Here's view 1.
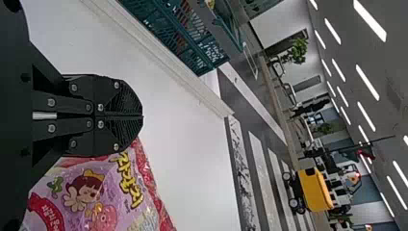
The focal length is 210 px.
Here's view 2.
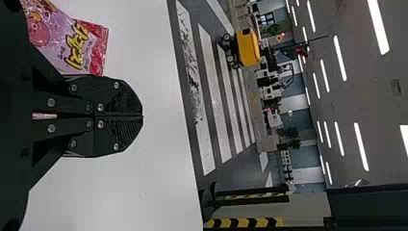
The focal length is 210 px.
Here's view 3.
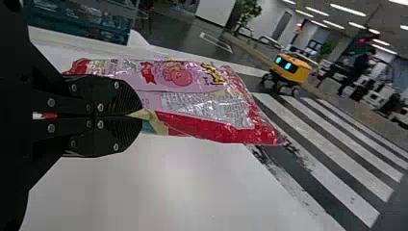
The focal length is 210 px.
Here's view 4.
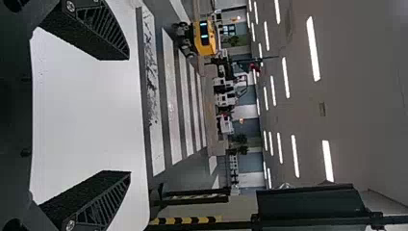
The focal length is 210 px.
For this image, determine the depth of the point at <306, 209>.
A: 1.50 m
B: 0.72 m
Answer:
A
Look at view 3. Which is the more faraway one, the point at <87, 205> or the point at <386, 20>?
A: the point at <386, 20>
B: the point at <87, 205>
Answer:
A
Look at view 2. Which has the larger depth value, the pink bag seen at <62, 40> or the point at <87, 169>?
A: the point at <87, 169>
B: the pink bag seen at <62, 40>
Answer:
A
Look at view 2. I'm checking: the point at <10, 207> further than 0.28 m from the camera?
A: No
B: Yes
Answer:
A
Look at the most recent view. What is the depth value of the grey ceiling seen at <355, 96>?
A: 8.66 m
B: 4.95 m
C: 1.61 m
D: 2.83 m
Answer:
D
